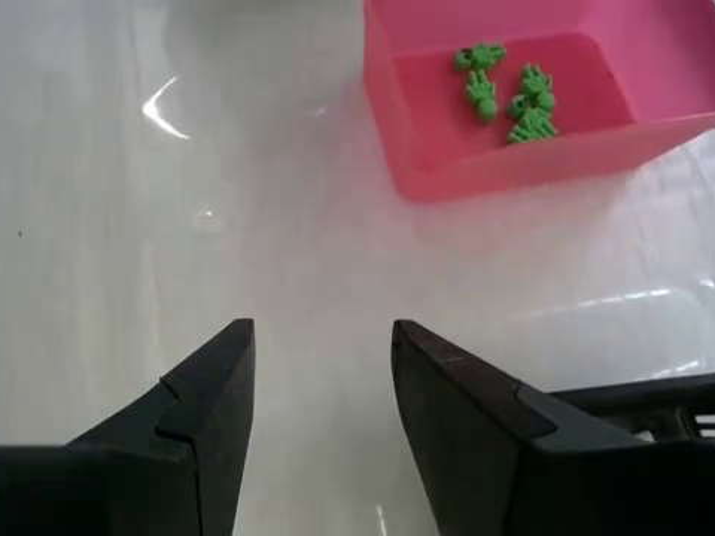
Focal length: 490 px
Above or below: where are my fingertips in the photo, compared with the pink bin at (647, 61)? below
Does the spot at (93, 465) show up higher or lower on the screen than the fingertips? lower
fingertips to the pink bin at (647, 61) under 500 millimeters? yep
